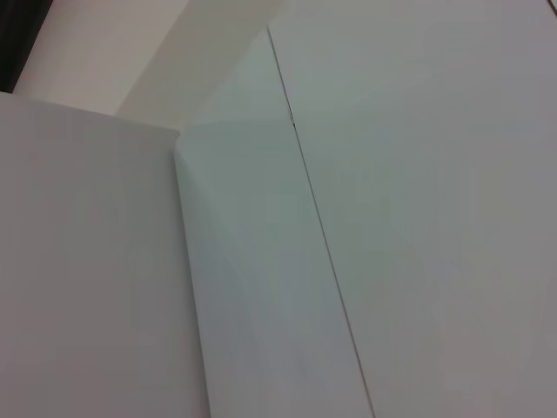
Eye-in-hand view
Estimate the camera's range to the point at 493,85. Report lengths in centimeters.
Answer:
61.6
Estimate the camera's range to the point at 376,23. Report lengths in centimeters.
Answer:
76.3
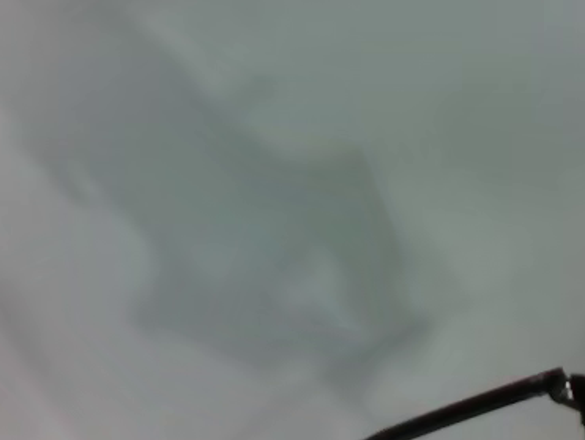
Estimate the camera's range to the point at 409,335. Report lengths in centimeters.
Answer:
29.9
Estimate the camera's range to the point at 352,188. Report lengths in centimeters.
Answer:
33.4
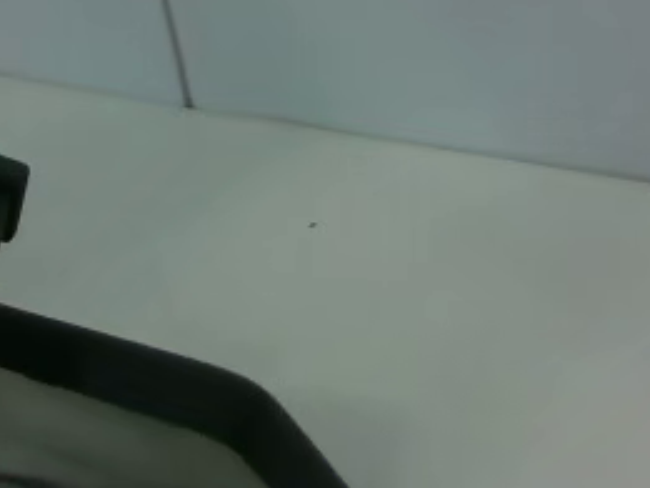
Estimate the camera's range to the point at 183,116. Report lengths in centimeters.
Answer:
70.2
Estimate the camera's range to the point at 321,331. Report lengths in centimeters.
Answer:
51.8
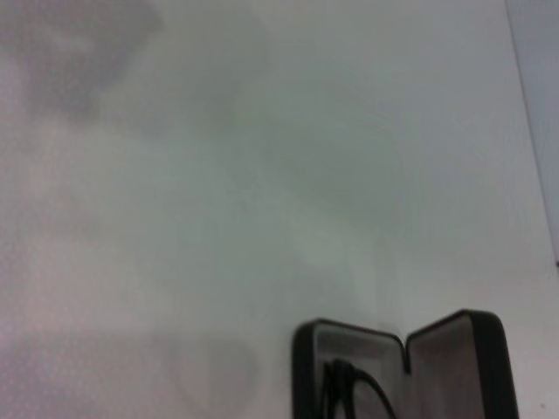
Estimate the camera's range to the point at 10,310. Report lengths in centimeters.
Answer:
17.1
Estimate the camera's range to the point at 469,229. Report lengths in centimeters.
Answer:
36.7
